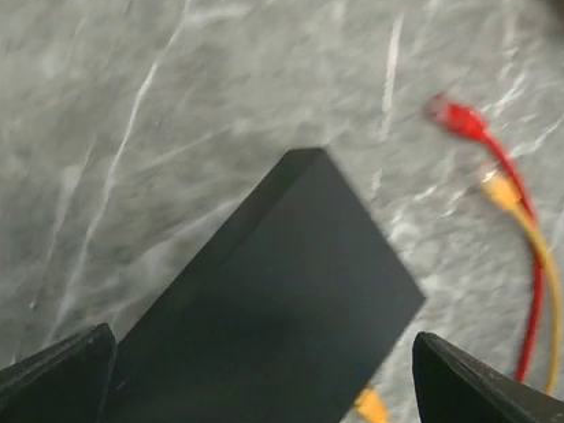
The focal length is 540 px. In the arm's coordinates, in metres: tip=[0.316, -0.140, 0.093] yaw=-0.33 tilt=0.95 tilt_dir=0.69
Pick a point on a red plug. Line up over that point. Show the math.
Red plug: at (457, 118)
Going straight down, the gripper lands at: (175, 312)
Error right in the image ≈ 0.164 m
Error up in the image ≈ 0.087 m
Image right, in the arm's axes = (cos(yaw), sin(yaw)) = (cos(-0.33), sin(-0.33)) = (0.946, -0.324)
Image up, in the arm's axes = (-sin(yaw), cos(yaw)) = (0.324, 0.946)
Move = error right × image right + error up × image up = 0.164 × (0.946, -0.324) + 0.087 × (0.324, 0.946) = (0.183, 0.029) m
Target = tip + move = (0.316, -0.140) + (0.183, 0.029) = (0.499, -0.111) m
Distance to move = √(0.183² + 0.029²) = 0.185 m
Lined up already (within 0.02 m)? 0.185 ≥ 0.02, so no
